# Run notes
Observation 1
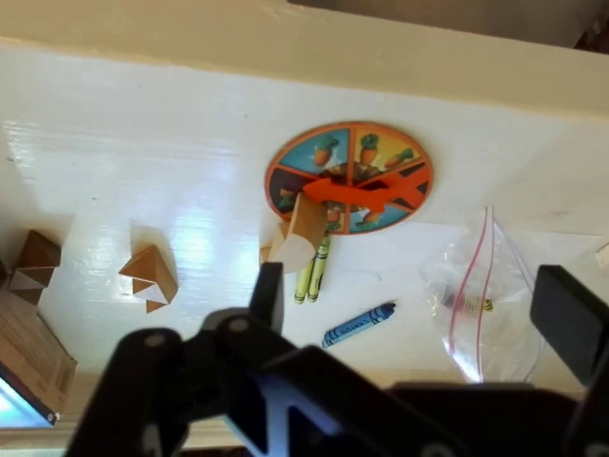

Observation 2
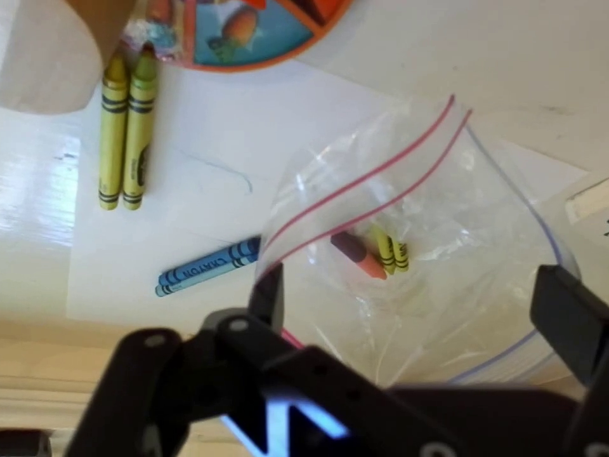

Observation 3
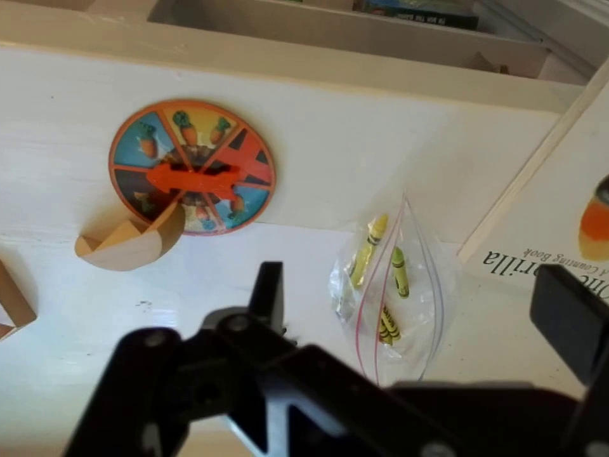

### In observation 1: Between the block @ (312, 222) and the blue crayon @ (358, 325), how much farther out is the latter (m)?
0.147

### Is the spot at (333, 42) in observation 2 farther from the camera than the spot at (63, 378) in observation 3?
no

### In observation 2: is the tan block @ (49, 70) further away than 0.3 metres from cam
no

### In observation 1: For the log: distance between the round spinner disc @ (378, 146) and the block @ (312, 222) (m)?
0.059

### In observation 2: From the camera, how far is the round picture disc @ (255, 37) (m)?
0.150

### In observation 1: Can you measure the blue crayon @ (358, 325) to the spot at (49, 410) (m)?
0.281

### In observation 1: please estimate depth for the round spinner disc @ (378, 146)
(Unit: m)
0.242

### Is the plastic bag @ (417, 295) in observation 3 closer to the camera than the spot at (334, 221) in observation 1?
no

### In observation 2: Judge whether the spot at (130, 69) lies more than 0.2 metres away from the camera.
no

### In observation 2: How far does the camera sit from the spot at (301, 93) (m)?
0.174

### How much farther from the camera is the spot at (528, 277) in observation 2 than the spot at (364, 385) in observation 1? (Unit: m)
0.217

